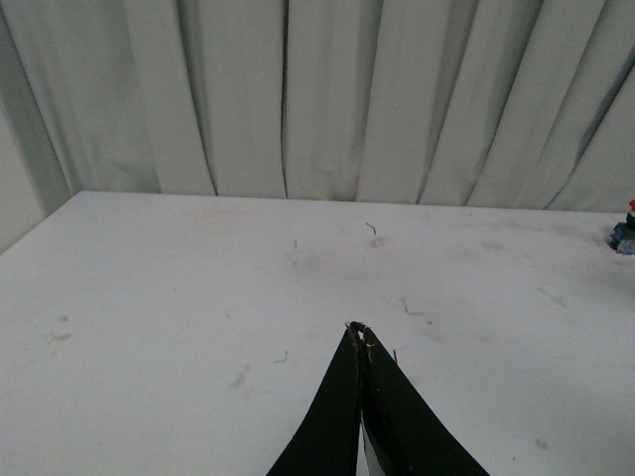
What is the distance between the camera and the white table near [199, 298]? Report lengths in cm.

About 47.6 cm.

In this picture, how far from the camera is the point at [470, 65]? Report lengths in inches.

I'd estimate 20.7 in.

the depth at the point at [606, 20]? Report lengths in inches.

Close to 19.3 in.

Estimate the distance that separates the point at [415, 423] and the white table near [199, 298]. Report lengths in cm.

The distance is about 43.9 cm.

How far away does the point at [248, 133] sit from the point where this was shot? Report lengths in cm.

60.8 cm, roughly.

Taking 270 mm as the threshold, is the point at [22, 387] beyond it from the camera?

Yes.

